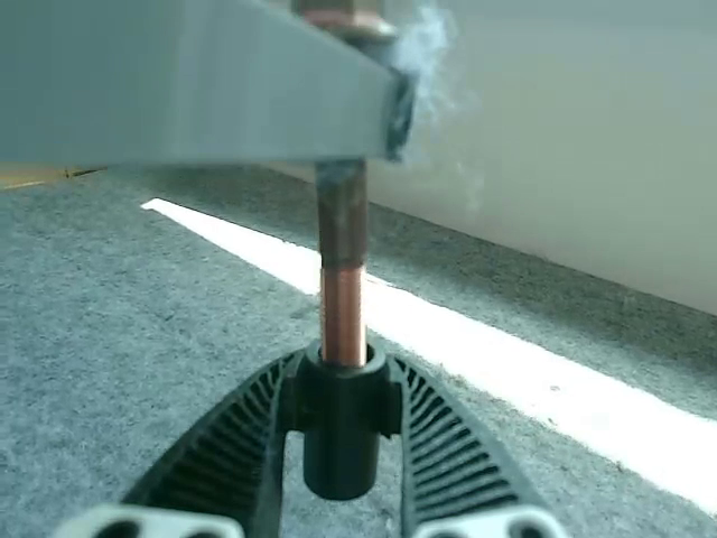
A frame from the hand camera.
Operator: How far from the camera would you say the spot at pixel <431, 465> is? Report lengths in cm. Tell me briefly.
Robot: Depth: 8.7 centimeters.
Operator: please estimate depth for the spot at pixel <99, 464>
Report lengths in cm. Tell me briefly.
Robot: Roughly 25.9 centimeters from the viewpoint.
Operator: Estimate the distance between the camera and the spot at pixel <166, 428>. Report lengths in cm. Tell me briefly.
Robot: 28.1 centimeters from the camera.
Operator: distance camera the spot at pixel <47, 444>
Report lengths in cm. Tell me briefly.
Robot: Around 26.8 centimeters.
Operator: In terms of distance to the camera, which is greater: the spot at pixel <530, 228> or the spot at pixel <253, 193>? Answer in a sentence.
Robot: My answer is the spot at pixel <253, 193>.
Operator: The spot at pixel <464, 176> closer than 100 centimeters to the lens?
Robot: yes
Operator: The spot at pixel <166, 428> is how far from the spot at pixel <464, 176>? Report lengths in cm. Tell me briefly.
Robot: Best guess: 35.9 centimeters.
